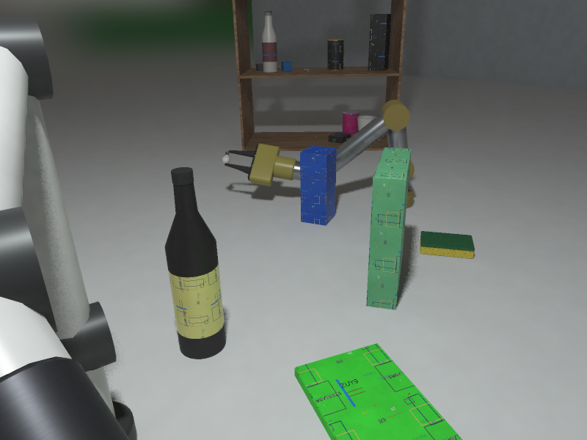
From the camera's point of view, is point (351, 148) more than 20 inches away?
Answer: yep
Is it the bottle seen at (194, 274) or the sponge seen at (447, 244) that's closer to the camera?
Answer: the bottle
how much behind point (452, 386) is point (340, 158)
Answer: approx. 23.0 inches
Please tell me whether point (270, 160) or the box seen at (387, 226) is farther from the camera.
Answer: point (270, 160)
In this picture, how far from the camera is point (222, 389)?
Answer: approx. 26.0 inches
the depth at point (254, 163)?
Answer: approx. 50.5 inches
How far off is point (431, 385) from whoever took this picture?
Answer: approx. 26.0 inches
